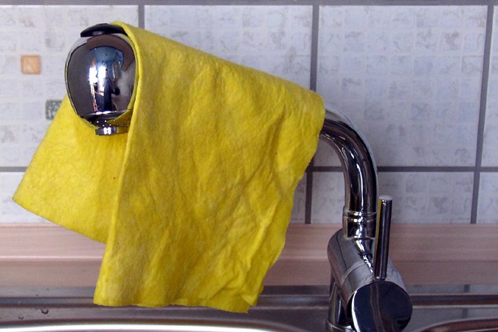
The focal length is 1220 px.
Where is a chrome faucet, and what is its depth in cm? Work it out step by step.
Position in the image: (364, 208)
Edge pixels: (76, 45), (412, 308)
Span in the image = √((412 − 76)² + (308 − 45)²) = 427 px
Physical span ≈ 31.6 cm
Depth = focal length × physical span ÷ span in the image = 1220 × 31.6 ÷ 427 = 90.3 cm
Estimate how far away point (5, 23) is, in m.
1.04
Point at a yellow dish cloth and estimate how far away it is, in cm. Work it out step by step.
Position in the image: (182, 178)
Edge pixels: (87, 235), (313, 93)
Span in the image = √((313 − 87)² + (235 − 93)²) = 267 px
Physical span ≈ 19.7 cm
Depth = focal length × physical span ÷ span in the image = 1220 × 19.7 ÷ 267 = 90.0 cm
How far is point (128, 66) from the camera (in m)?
0.84
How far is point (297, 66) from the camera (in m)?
1.06
